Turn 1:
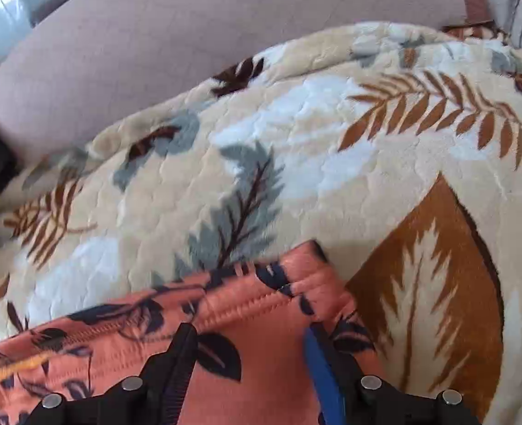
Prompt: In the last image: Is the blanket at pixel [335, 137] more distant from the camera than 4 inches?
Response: yes

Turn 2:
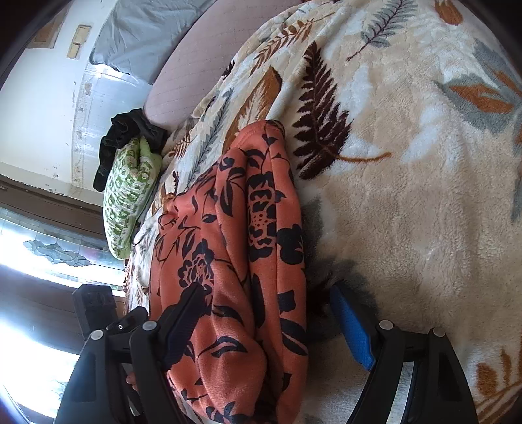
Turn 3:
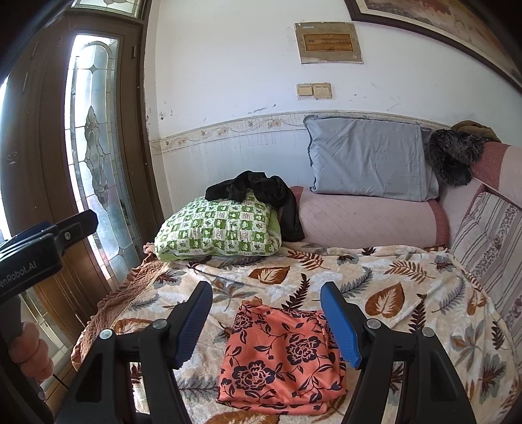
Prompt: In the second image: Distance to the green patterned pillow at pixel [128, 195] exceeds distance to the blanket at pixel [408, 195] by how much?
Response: 17.8 inches

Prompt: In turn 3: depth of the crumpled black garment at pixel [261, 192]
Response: 32.2 inches

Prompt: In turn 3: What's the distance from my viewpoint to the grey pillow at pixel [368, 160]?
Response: 29.3 inches

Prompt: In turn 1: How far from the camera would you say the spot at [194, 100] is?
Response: 9.8 inches

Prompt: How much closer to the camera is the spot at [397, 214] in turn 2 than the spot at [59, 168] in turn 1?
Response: 6.1 inches

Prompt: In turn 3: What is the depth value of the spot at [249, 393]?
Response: 10.3 inches

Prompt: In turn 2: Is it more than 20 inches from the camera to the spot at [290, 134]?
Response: no

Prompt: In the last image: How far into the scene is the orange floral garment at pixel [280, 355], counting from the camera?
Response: 13.2 inches

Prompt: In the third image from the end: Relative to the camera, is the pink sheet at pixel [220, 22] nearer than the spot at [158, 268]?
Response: no

